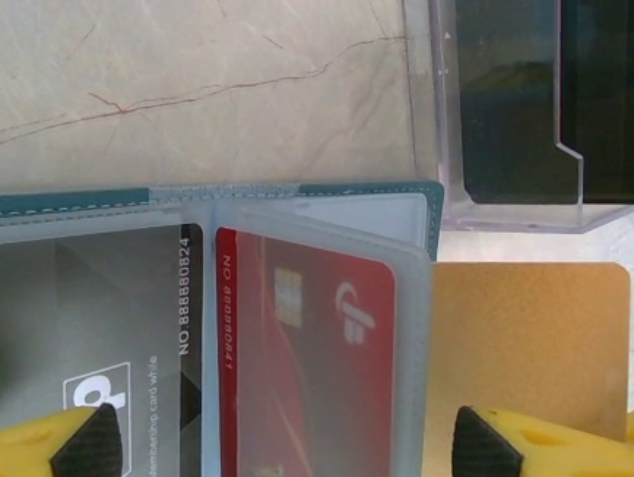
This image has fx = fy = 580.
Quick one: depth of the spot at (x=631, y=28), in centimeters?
16.0 centimeters
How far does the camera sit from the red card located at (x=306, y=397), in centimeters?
11.1 centimeters
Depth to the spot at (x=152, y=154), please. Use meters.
0.126 meters
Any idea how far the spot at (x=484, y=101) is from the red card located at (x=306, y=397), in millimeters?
118 millimeters
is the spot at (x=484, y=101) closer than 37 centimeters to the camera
yes
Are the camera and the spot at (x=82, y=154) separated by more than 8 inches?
no
